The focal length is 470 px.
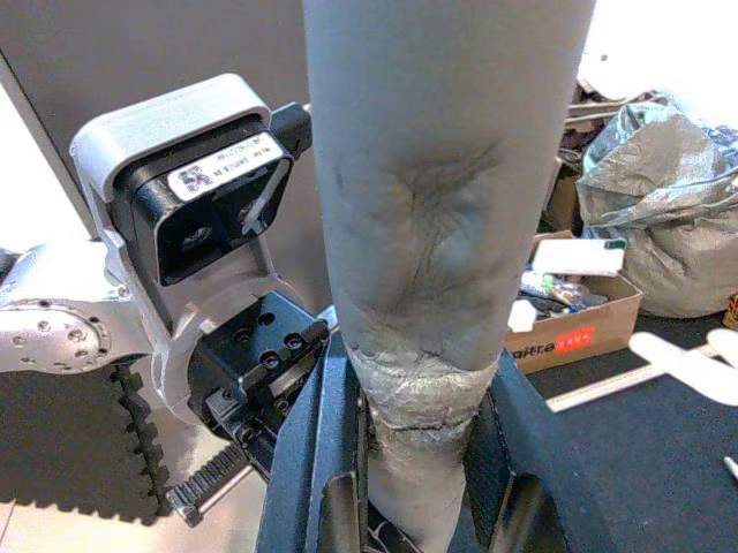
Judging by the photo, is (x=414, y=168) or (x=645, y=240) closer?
(x=414, y=168)

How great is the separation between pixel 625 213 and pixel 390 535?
3.701 ft

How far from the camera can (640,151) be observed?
1062mm

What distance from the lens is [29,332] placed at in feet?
0.719

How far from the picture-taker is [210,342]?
6.88 inches

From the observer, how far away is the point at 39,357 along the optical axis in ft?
0.753

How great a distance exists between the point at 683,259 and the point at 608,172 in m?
0.256

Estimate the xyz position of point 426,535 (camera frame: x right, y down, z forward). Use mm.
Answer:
(13, 60, 106)

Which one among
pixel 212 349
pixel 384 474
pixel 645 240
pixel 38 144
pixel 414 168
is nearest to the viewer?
pixel 414 168

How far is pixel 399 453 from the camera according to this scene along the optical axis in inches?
3.18

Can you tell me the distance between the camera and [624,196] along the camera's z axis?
1091 mm

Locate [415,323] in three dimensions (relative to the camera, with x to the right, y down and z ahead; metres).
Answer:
(0.006, 0.007, 0.062)

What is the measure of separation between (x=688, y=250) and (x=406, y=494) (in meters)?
1.184

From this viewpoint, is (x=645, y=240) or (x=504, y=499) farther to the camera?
(x=645, y=240)

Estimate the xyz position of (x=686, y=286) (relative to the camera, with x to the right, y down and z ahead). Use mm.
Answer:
(732, 40, 1079)

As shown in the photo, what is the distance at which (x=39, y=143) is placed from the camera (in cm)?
84.6

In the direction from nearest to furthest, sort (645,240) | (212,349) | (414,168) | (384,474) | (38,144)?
(414,168) → (384,474) → (212,349) → (38,144) → (645,240)

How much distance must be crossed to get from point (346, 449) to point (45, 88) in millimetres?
1035

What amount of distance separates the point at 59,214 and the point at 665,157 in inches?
50.58

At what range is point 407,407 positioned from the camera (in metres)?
0.072

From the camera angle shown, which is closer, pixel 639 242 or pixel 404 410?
pixel 404 410

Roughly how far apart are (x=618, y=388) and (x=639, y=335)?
0.573 feet

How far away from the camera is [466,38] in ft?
0.165
